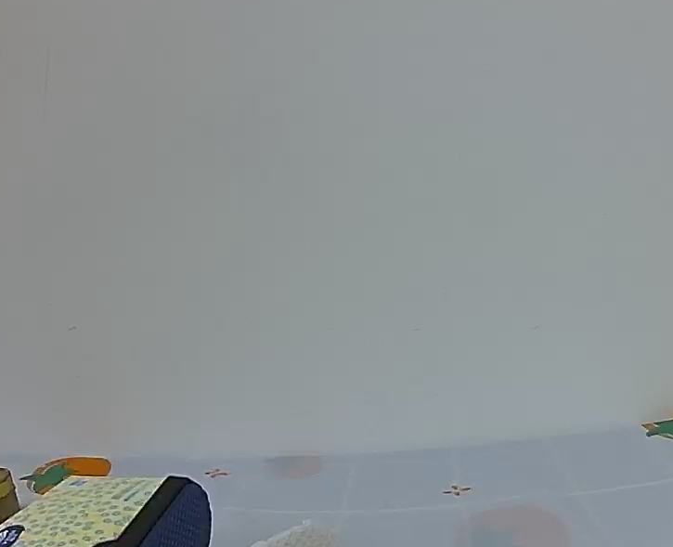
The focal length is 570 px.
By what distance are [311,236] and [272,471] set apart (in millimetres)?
211

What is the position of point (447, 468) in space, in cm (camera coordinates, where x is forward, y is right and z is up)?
(45.3, 9.1, -16.4)

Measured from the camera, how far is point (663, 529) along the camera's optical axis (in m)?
0.296

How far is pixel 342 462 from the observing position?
491 millimetres

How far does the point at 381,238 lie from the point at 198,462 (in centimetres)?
27.3

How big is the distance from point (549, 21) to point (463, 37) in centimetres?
8.4

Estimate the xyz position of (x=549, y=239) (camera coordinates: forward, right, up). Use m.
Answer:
(0.488, 0.190, 0.033)

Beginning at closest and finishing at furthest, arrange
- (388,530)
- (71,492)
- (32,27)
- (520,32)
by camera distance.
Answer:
1. (71,492)
2. (388,530)
3. (520,32)
4. (32,27)

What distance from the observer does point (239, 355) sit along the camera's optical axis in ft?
1.710

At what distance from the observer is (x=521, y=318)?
0.496 metres

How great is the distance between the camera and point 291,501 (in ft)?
1.391

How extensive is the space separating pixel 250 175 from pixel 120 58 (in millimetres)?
188

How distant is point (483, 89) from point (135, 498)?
427 mm

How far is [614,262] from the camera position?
484 millimetres

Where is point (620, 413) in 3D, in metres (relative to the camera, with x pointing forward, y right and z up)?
(0.494, 0.274, -0.136)

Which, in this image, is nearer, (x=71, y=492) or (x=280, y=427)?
(x=71, y=492)

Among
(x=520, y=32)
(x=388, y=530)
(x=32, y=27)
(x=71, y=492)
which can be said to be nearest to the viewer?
(x=71, y=492)

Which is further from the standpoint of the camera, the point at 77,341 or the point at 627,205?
the point at 77,341

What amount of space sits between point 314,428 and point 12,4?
1.880 ft

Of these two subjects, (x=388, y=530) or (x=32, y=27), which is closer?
(x=388, y=530)

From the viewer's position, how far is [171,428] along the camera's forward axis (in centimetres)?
53.3

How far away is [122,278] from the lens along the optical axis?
1.728 feet

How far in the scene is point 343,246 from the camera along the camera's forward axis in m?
0.504
